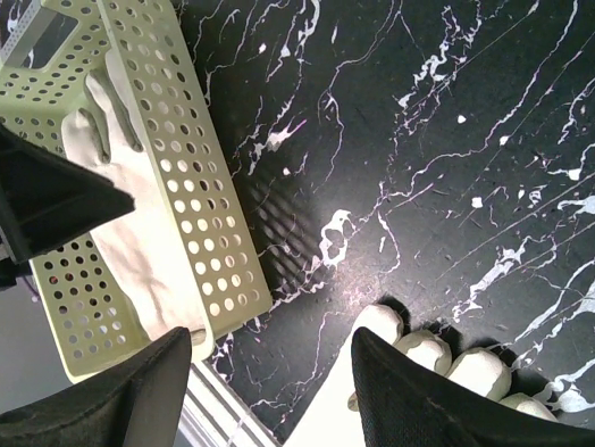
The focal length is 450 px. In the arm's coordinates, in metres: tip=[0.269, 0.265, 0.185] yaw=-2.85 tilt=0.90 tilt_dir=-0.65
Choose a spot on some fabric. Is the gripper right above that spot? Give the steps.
Fabric: pixel (140, 245)
Spot straight below the gripper: (430, 272)
Offset right in the picture ≈ -0.254 m
Offset up in the picture ≈ 0.002 m
Picture right, in the arm's axes = (cos(yaw), sin(yaw)) = (cos(-2.85), sin(-2.85)) = (-0.958, -0.287)
Picture up, in the arm's axes = (-sin(yaw), cos(yaw)) = (0.287, -0.958)
Move = offset right * picture right + offset up * picture up = -0.254 * (-0.958, -0.287) + 0.002 * (0.287, -0.958) = (0.244, 0.071) m
Goal = tip + move = (0.269, 0.265) + (0.244, 0.071) = (0.513, 0.336) m
Distance to move = sqrt(0.244^2 + 0.071^2) = 0.254 m
Lined up (within 0.02 m)? 0.254 >= 0.02, so no
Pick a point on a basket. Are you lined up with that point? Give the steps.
Basket: pixel (92, 317)
Spot straight below the gripper: (430, 272)
Offset right in the picture ≈ -0.314 m
Offset up in the picture ≈ -0.073 m
Picture right, in the arm's axes = (cos(yaw), sin(yaw)) = (cos(-2.85), sin(-2.85)) = (-0.958, -0.287)
Picture up, in the arm's axes = (-sin(yaw), cos(yaw)) = (0.287, -0.958)
Move = offset right * picture right + offset up * picture up = -0.314 * (-0.958, -0.287) + (-0.073) * (0.287, -0.958) = (0.280, 0.160) m
Goal = tip + move = (0.269, 0.265) + (0.280, 0.160) = (0.549, 0.425) m
Distance to move = sqrt(0.280^2 + 0.160^2) = 0.322 m
Lined up (within 0.02 m)? 0.322 >= 0.02, so no
